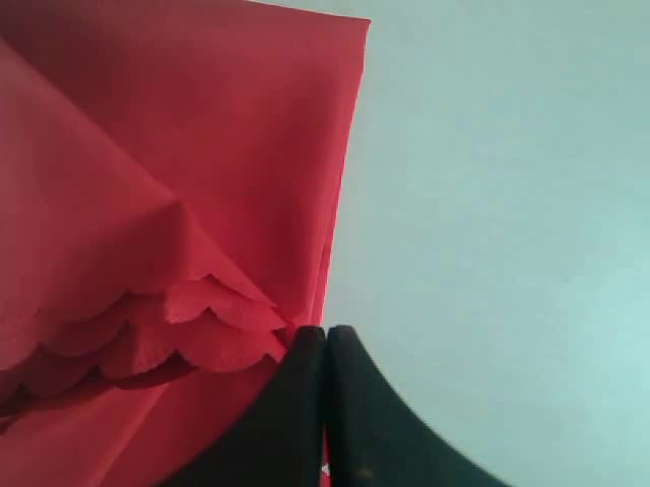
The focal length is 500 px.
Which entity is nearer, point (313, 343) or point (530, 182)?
point (313, 343)

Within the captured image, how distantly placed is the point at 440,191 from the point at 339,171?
2.26 inches

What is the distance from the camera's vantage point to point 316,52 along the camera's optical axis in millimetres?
253

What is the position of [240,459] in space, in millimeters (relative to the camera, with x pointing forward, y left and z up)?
(66, 11, -31)

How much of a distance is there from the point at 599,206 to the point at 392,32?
15.2 centimetres

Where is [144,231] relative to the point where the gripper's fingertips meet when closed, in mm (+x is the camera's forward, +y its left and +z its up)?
(115, 85, 30)

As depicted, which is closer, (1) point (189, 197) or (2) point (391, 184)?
(1) point (189, 197)

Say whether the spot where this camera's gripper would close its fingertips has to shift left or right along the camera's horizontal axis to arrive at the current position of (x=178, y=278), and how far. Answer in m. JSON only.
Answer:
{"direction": "left", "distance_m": 0.069}

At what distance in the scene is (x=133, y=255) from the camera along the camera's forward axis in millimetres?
234

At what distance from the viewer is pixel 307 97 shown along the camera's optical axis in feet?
0.83

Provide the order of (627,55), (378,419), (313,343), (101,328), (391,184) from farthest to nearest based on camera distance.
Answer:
(627,55) → (391,184) → (101,328) → (313,343) → (378,419)

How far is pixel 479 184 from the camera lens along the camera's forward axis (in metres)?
0.28

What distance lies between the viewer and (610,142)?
28.9 centimetres

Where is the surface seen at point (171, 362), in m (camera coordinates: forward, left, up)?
(0.235, 0.071, -0.065)

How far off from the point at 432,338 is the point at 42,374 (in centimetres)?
18.9

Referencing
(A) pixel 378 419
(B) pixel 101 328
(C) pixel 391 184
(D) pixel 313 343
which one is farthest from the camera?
(C) pixel 391 184

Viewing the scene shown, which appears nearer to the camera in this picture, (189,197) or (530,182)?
(189,197)

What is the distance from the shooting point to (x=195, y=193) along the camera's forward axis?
0.802 feet

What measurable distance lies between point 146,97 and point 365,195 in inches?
4.66

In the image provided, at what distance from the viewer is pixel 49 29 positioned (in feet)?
0.76

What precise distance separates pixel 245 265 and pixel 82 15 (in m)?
0.14

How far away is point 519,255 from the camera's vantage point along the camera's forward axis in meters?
0.28

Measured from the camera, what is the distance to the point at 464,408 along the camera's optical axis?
0.27 m

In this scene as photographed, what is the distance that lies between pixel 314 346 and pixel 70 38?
0.20 metres

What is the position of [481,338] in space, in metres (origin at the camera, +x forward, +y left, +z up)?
(0.275, -0.087, -0.063)

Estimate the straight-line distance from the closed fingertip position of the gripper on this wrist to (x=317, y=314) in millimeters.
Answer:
139

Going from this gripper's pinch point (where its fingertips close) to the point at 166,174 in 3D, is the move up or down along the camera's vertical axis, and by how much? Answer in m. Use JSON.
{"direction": "up", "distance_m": 0.058}
